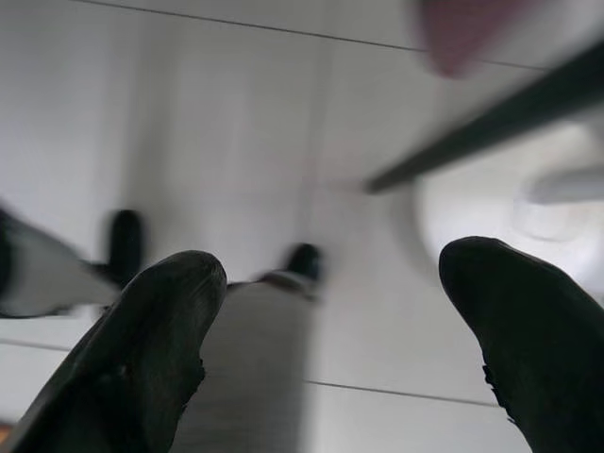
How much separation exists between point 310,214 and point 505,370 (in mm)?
537

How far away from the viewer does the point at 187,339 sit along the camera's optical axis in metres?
0.080

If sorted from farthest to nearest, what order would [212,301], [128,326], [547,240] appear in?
[547,240]
[212,301]
[128,326]

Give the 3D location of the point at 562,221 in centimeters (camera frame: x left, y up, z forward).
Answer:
(-37.7, 0.1, 54.9)

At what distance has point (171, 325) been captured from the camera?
0.235 ft

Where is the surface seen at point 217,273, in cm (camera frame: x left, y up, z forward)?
(2.2, -1.4, 10.0)

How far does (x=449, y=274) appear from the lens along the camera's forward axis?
9.8 cm

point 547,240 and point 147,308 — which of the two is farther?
point 547,240

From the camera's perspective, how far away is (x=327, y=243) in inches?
24.05

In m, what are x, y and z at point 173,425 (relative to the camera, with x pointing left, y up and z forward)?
(0.025, -0.040, 0.074)

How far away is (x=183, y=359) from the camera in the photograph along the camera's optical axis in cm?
7.9

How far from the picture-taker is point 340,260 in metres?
0.608

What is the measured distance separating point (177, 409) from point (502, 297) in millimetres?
70

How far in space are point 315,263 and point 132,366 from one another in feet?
1.740

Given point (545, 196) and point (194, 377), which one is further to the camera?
point (545, 196)

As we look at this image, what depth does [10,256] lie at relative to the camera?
0.307m

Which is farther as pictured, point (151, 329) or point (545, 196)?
point (545, 196)

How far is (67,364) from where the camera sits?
0.061m

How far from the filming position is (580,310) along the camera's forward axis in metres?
0.064

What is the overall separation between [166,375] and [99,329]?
0.049 ft

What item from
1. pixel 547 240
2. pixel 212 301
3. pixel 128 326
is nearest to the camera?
pixel 128 326
